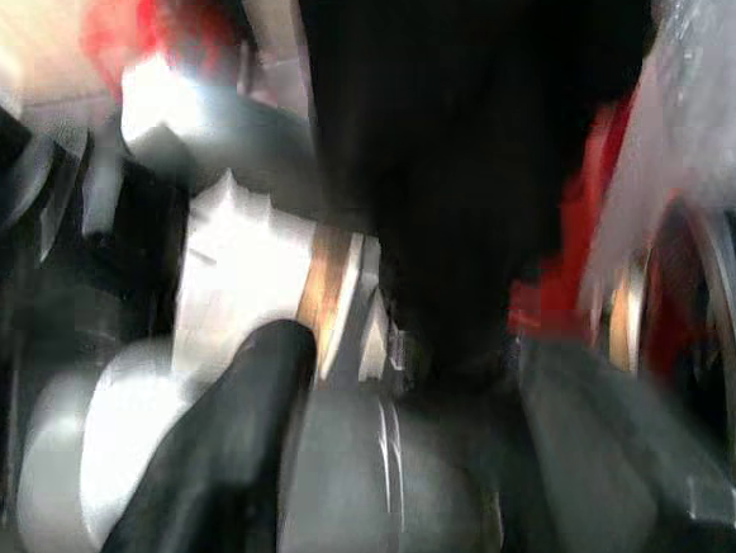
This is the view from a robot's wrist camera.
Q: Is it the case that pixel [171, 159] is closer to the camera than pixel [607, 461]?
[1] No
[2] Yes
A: [1] No
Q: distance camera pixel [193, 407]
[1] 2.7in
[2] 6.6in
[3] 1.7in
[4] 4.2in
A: [1] 2.7in
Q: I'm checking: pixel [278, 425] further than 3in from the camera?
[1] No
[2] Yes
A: [1] No
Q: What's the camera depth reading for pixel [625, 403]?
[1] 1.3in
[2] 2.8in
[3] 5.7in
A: [2] 2.8in
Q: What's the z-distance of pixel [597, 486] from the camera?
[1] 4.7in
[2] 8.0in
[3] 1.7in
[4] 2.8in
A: [4] 2.8in
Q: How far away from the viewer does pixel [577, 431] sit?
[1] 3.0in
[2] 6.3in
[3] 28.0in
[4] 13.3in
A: [1] 3.0in
